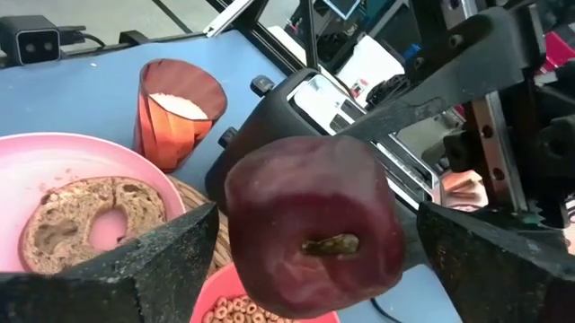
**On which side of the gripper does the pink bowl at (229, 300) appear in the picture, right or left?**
Left

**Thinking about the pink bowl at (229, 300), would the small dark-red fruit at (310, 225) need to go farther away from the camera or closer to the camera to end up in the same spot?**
Farther

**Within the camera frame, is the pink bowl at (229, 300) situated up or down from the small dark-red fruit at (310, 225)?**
Down

